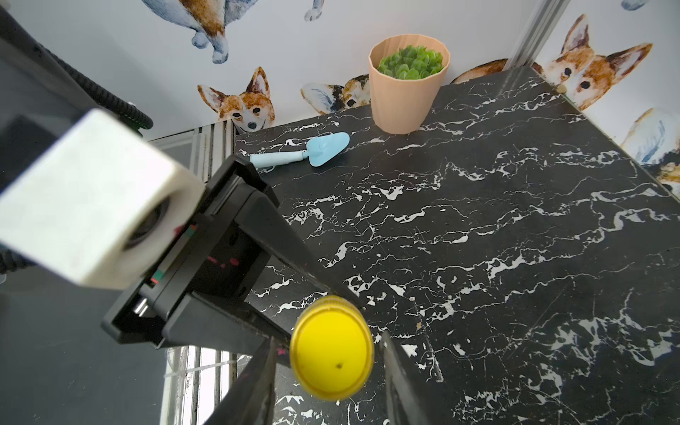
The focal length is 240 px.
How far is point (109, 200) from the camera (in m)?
0.05
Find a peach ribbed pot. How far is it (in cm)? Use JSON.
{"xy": [408, 110], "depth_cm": 42.3}
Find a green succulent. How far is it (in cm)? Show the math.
Position in the image: (409, 62)
Edges: (379, 62), (441, 62)
Apparent size = 441 - 379 = 62 px
Real size: about 10.4 cm
Depth = focal length * real size / apparent size = 240 * 10.4 / 62 = 40.3 cm
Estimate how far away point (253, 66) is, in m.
0.48
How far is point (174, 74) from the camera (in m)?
0.47
